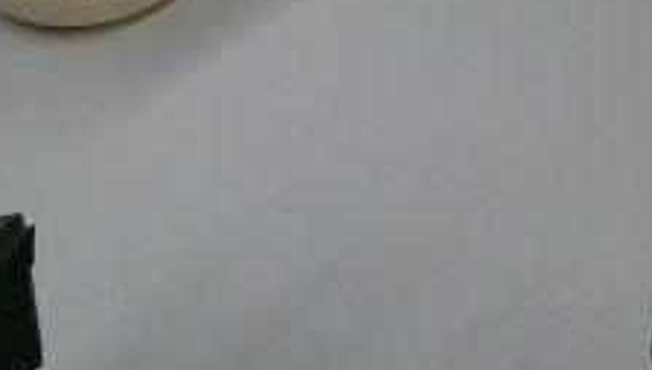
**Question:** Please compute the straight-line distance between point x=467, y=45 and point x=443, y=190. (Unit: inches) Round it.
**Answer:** Roughly 3 inches.

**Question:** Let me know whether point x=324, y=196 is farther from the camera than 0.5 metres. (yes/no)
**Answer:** No

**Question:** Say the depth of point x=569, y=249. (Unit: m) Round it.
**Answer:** About 0.19 metres.

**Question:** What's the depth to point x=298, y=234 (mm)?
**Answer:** Around 194 millimetres.

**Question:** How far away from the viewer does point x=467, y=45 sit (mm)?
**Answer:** Roughly 254 millimetres.

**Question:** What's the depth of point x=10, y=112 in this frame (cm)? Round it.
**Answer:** Somewhere near 23 centimetres.

